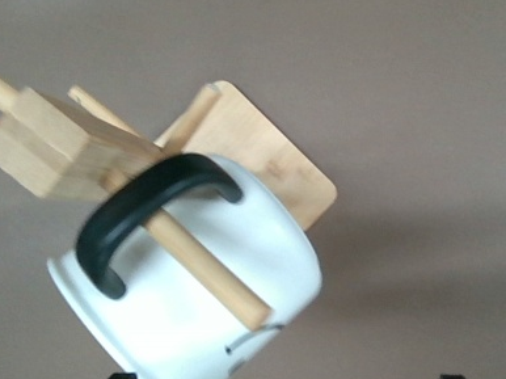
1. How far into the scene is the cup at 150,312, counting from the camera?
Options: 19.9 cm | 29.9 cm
19.9 cm
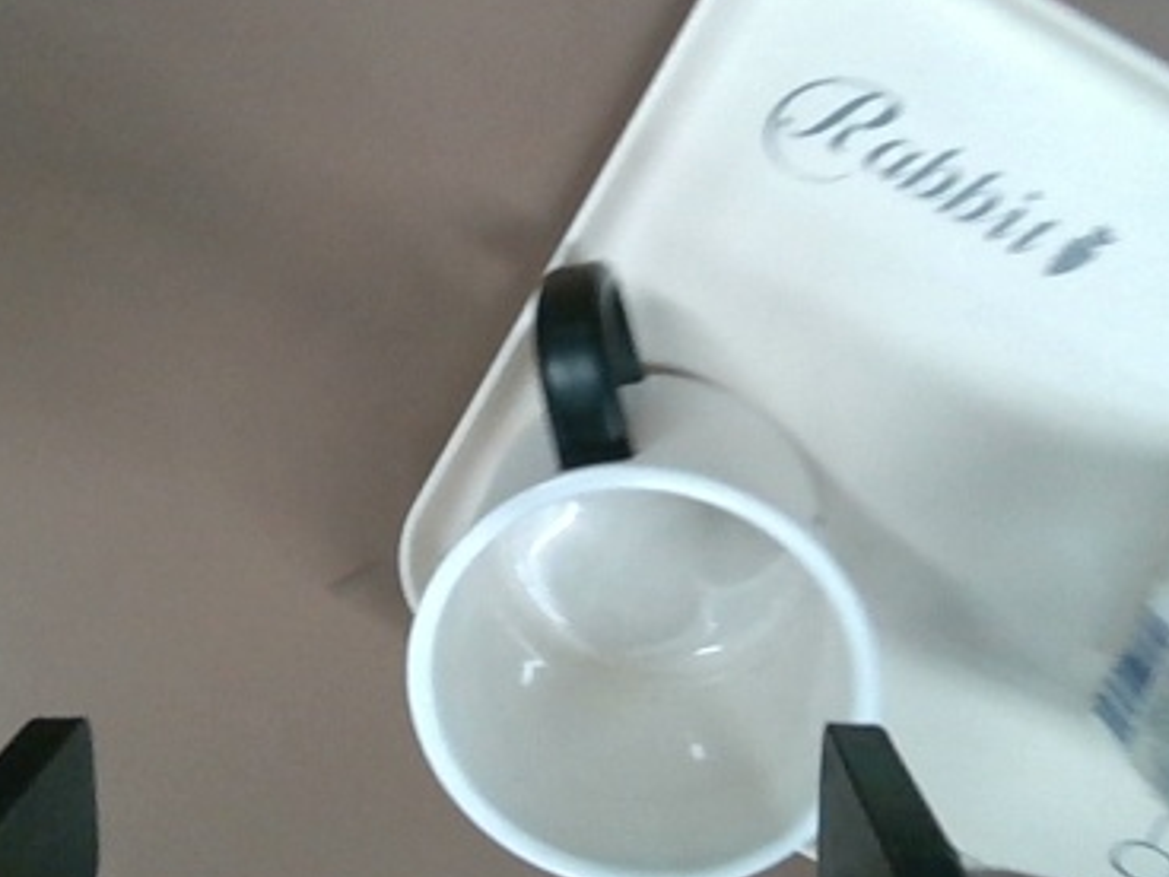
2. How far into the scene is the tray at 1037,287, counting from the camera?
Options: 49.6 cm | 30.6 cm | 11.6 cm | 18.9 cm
30.6 cm
